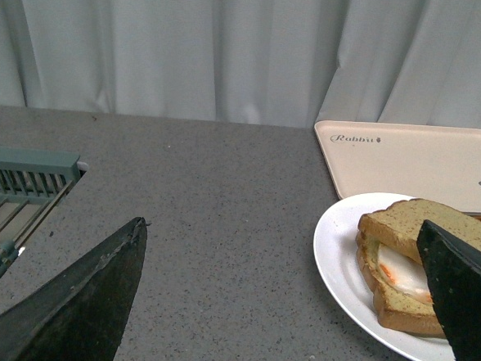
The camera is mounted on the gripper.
Operator: Say the depth of the slice seen at (395, 225). Use cm. Reply in plain English.
Robot: The slice seen at (395, 225) is at a depth of 32.9 cm.
Operator: Say the depth of the plate seen at (335, 232). Use cm. Reply in plain English.
Robot: The plate seen at (335, 232) is at a depth of 38.7 cm.
Operator: does the gripper need to shift right to line up with the plate seen at (335, 232)
Answer yes or no.
Robot: Yes.
Operator: Quick one: is the slice seen at (395, 225) leftward of the tool tip? Answer yes or no.
Robot: No.
